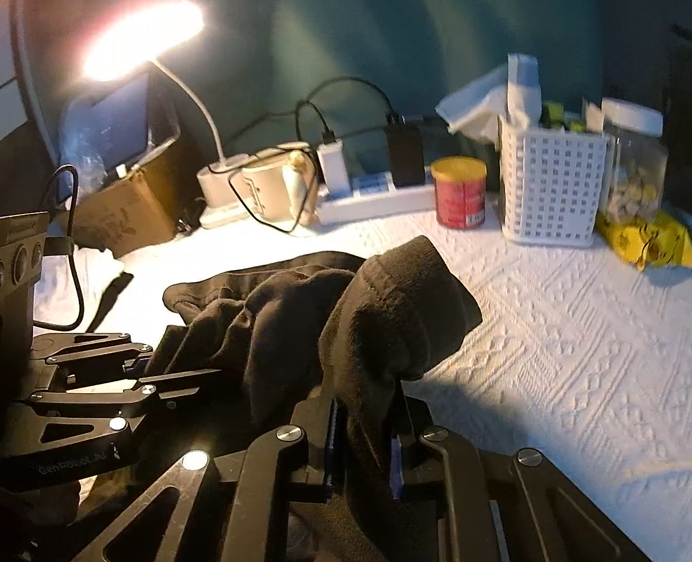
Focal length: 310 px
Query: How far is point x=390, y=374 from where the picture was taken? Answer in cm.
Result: 9.1 centimetres
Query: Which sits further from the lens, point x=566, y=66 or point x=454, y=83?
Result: point x=454, y=83
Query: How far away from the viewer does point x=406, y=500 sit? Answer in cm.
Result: 6.1 centimetres
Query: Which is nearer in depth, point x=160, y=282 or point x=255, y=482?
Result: point x=255, y=482
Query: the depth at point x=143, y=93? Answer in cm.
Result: 35.2 centimetres
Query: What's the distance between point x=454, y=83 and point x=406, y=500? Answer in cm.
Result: 34.9 centimetres
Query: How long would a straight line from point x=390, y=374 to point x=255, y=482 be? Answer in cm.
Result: 5.2 centimetres
